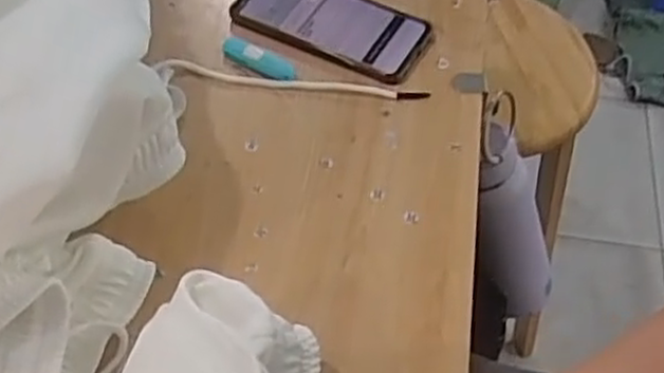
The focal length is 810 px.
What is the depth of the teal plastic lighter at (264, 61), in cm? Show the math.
Edge pixels: (223, 43), (296, 79)
True size ≈ 6.9 cm
Apparent size = sqrt((296 - 223)^2 + (79 - 43)^2) = 81 px
Distance from the camera = focal length * true size / apparent size = 810 * 6.9 / 81 = 69.0 cm
